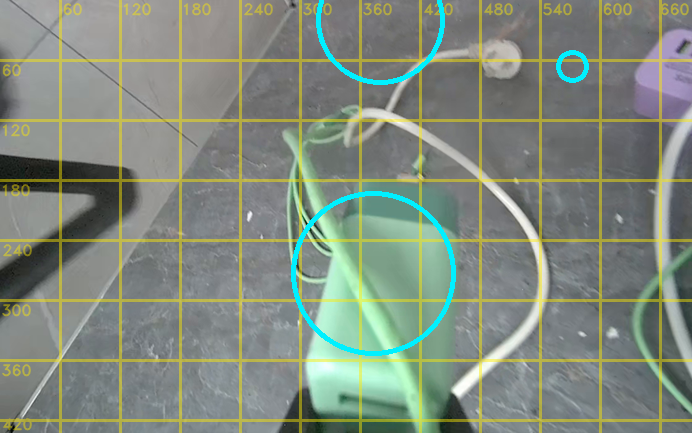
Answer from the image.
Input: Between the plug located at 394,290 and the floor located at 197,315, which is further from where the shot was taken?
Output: The floor.
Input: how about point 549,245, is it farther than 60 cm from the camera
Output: No.
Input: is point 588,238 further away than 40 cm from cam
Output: No.
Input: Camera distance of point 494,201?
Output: Approx. 30.8 cm.
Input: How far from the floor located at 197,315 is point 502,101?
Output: Approx. 33.6 cm.
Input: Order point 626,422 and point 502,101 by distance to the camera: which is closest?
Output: Point 626,422.
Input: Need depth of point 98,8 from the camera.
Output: Approx. 49.1 cm.
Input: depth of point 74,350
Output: Approx. 49.5 cm.
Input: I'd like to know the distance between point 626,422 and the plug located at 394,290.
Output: Approx. 21.9 cm.
